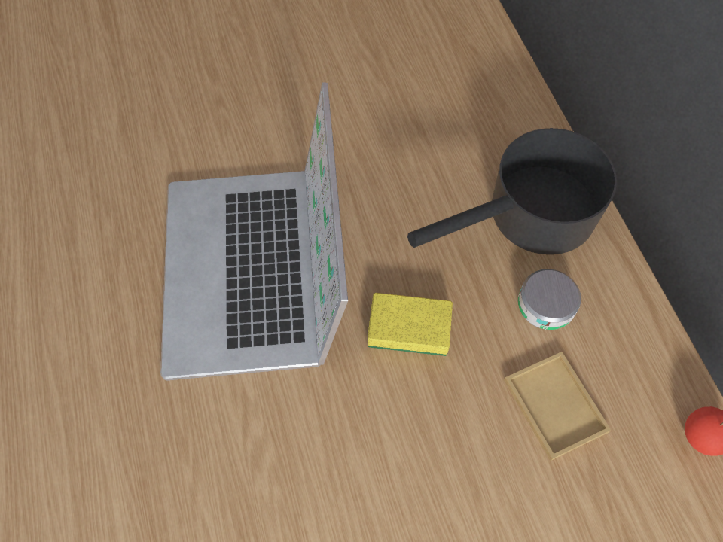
| front-most of the sponge near (410, 324), the spot at (421, 35) | The sponge near (410, 324) |
| more remote of the spot at (636, 25) and the laptop near (254, 268) | The spot at (636, 25) |
| the spot at (331, 423) depth | 97 cm |
| viewer distance to the can near (549, 299) | 102 cm |
| distance the spot at (715, 379) to the sponge near (410, 324) | 97 cm |
